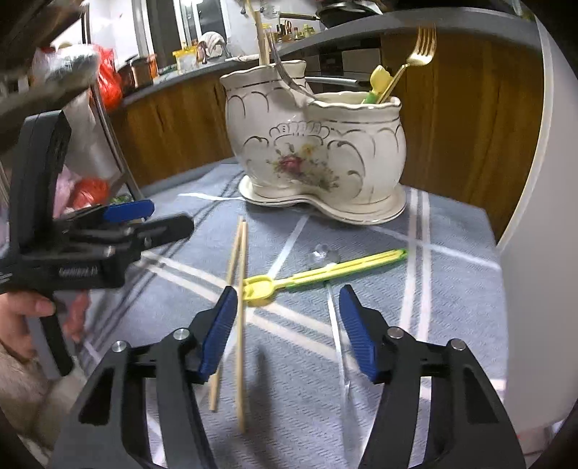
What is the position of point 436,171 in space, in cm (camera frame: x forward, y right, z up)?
(37.7, 31.7, 13.6)

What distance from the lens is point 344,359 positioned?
12.3 centimetres

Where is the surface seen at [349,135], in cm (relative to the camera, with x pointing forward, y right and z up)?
(14.3, 4.5, 7.3)

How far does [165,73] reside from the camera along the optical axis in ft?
4.393

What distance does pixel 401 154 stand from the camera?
15.5cm

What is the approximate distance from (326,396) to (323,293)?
7.8 cm

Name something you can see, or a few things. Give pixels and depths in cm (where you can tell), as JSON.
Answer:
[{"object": "grey checked cloth", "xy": [451, 324], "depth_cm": 12.0}, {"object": "gold fork", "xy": [415, 54]}, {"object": "clear-handled spoon", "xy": [336, 324]}, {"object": "yellow-green spoon", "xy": [318, 274], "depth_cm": 17.0}, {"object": "ceramic utensil holder", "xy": [318, 155], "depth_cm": 16.7}]

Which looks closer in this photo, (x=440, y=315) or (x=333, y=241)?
(x=440, y=315)

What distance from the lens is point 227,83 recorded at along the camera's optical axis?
0.516ft

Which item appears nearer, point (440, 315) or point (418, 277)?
point (440, 315)

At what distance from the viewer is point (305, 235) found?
0.214 m

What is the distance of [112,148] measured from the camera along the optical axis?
60.7cm

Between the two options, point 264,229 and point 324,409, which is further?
point 264,229

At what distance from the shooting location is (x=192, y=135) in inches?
51.52

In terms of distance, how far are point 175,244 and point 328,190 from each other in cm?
17.5

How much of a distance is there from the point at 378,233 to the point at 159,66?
7.362ft

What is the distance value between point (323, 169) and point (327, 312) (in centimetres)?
11.1

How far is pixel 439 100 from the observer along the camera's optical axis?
28.9cm
